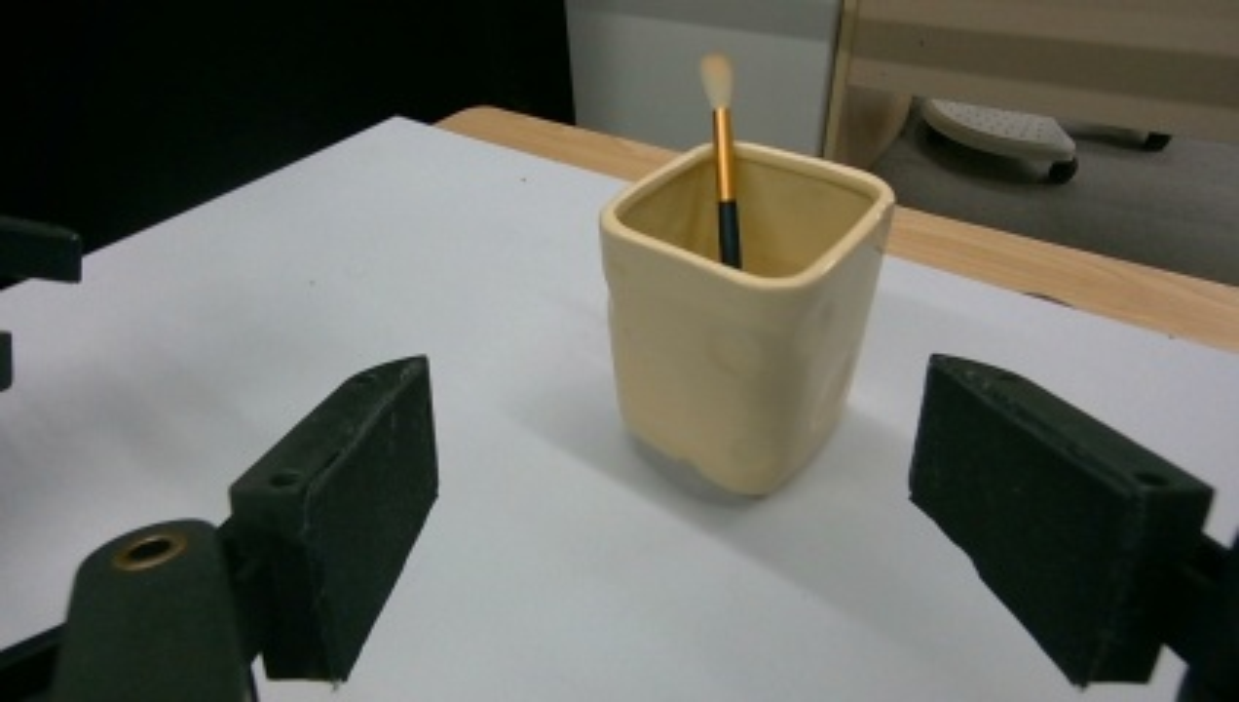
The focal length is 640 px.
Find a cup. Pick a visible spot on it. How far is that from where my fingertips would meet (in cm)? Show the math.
Where the fingertips would meet: pixel (668, 387), depth ~ 11.2 cm
Cup: pixel (734, 340), depth ~ 19.6 cm
Ahead = object depth - fingertip depth = 19.6 - 11.2 = 8.4 cm
Right of the fingertips ~ 2.7 cm
Down from the fingertips ~ -0.9 cm
Distance = sqrt(ahead**2 + right**2 + down**2) = sqrt(8.4**2 + 2.7**2 + (-0.9)**2) = 8.9 cm
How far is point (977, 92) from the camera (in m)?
1.228
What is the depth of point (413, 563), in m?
0.244
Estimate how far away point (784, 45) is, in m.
1.359
